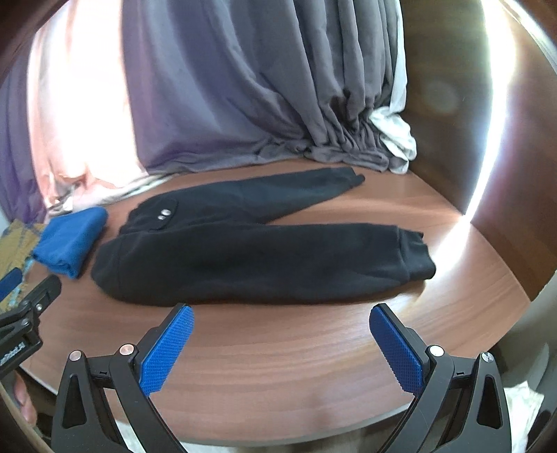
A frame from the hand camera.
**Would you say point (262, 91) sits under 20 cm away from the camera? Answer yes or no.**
No

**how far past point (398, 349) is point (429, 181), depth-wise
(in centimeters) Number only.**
37.4

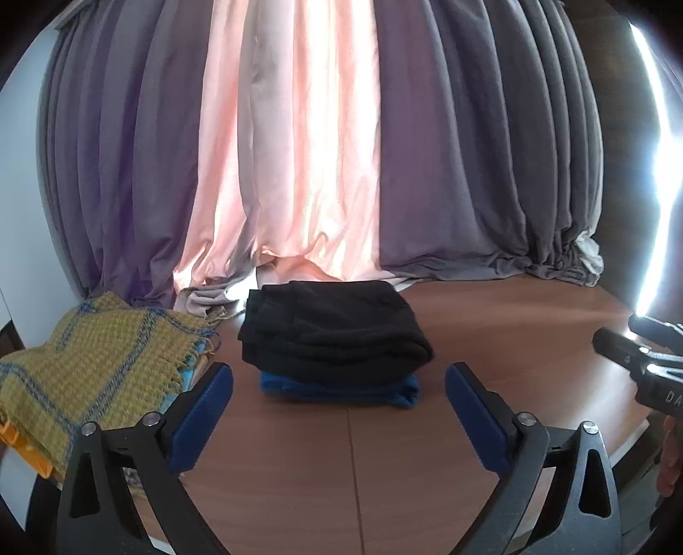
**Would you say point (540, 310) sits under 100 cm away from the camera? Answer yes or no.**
Yes

